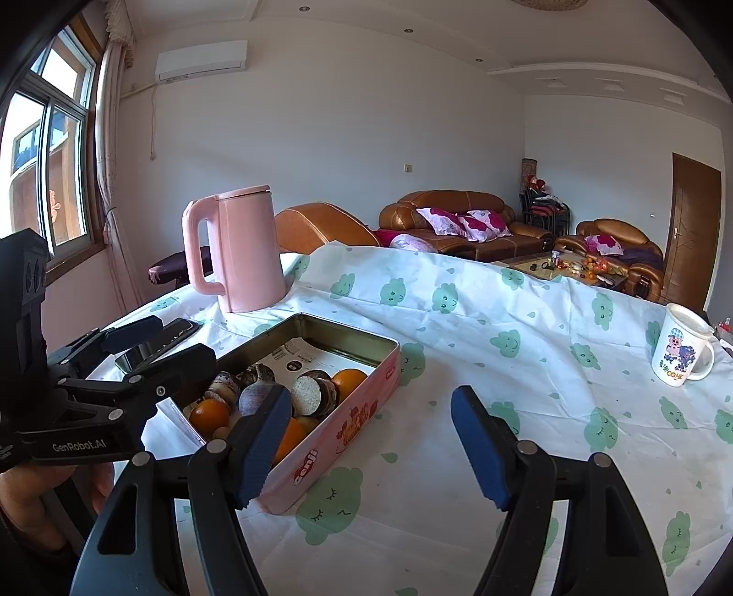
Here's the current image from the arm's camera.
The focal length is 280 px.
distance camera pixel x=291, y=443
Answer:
Approximately 18.7 centimetres.
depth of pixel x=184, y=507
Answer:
It's about 14.8 centimetres away.
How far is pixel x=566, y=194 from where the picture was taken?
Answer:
Approximately 325.8 centimetres.
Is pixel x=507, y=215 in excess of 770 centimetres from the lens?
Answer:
No
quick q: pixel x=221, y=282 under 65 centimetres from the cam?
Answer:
Yes
